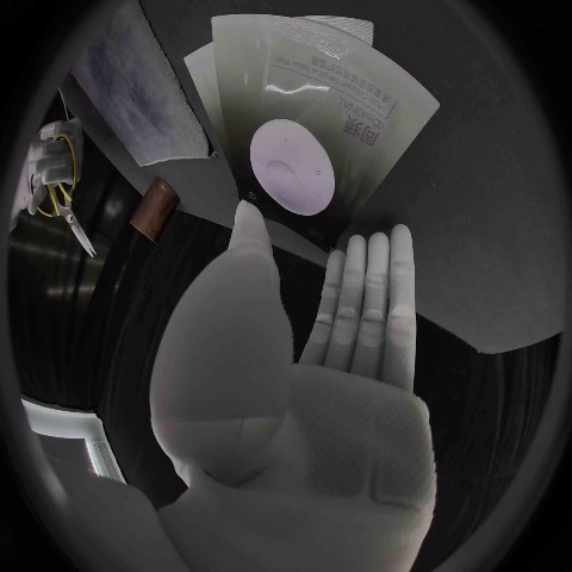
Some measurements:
Tell me how far into the scene the brown cup sits, measured from the camera. [cm] Roughly is fine.
Answer:
27 centimeters
dist point <370, 178> to point <190, 147> (cm)? Roughly is fine.
Answer:
20 centimeters
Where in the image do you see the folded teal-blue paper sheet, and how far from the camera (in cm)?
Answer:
I can't find the folded teal-blue paper sheet in this picture.
